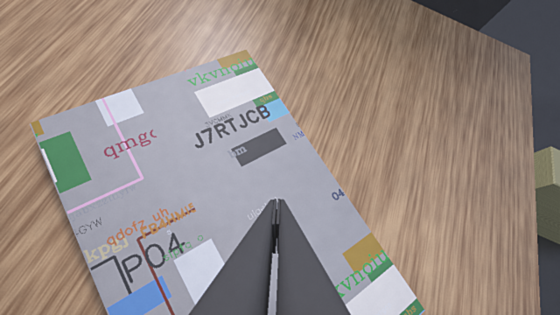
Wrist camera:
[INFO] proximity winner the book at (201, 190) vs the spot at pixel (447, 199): The book at (201, 190)
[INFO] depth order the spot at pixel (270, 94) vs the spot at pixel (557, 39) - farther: The spot at pixel (557, 39)
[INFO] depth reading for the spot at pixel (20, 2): 23.8 centimeters
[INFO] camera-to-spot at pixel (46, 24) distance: 23.5 centimeters
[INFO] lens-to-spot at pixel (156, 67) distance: 24.0 centimeters
